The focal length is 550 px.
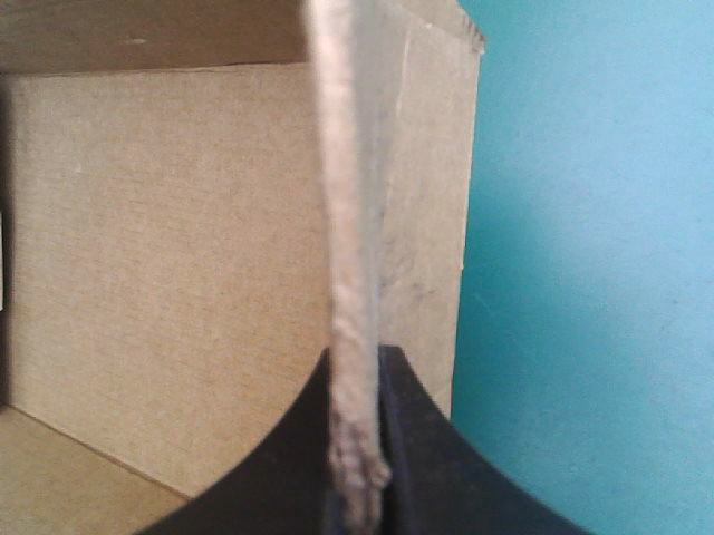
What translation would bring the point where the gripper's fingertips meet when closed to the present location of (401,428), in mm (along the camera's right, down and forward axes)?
(6, -3, -37)

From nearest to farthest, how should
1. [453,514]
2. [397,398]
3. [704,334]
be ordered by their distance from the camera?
1. [453,514]
2. [397,398]
3. [704,334]

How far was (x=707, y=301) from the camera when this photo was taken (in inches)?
10.01

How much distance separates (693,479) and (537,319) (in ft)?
0.313

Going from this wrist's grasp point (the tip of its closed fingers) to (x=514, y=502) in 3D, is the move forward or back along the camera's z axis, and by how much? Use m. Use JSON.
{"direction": "back", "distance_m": 0.056}

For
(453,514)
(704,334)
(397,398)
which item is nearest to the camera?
(453,514)

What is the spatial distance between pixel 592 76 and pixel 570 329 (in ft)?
0.424

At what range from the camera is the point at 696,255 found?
25.8 cm

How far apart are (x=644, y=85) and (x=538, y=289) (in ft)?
0.371

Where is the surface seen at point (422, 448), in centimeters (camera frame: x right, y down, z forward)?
(1.0, 3.0, 8.0)

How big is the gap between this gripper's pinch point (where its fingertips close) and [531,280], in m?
0.186

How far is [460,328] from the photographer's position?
0.298 meters

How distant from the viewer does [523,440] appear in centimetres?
27.9

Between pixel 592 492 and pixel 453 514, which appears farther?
pixel 592 492

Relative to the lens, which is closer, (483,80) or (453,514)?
(453,514)

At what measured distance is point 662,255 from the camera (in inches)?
10.37

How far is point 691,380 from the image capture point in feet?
0.832

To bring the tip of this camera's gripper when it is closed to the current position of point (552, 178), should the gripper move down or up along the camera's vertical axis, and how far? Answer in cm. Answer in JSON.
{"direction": "up", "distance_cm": 6.5}

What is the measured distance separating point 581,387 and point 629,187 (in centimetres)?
10.0

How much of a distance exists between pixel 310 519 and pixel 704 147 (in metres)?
0.272

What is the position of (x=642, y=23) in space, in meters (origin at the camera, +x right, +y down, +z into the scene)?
(0.143, -0.109, 0.277)

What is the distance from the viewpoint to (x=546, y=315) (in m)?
0.280

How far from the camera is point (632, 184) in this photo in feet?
0.891

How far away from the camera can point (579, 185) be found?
28.1 cm

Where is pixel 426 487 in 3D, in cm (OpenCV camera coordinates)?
(0.9, 3.1, 6.9)

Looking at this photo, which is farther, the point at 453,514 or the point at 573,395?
the point at 573,395

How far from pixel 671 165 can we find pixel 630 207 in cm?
2.6
